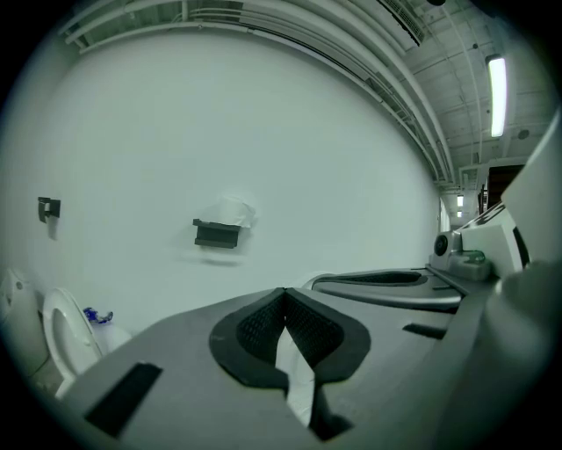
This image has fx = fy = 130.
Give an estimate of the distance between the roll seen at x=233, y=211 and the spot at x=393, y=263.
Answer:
about 1475 millimeters
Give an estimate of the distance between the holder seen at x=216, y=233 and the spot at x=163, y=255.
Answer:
about 251 millimeters
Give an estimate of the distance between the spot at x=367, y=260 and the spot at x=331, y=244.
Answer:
about 410 millimeters
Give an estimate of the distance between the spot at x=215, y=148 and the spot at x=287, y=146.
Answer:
about 340 millimeters
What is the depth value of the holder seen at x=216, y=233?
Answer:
about 510 millimeters
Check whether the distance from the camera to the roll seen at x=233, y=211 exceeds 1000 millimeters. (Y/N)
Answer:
N
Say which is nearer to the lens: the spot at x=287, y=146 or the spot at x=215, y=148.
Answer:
the spot at x=215, y=148
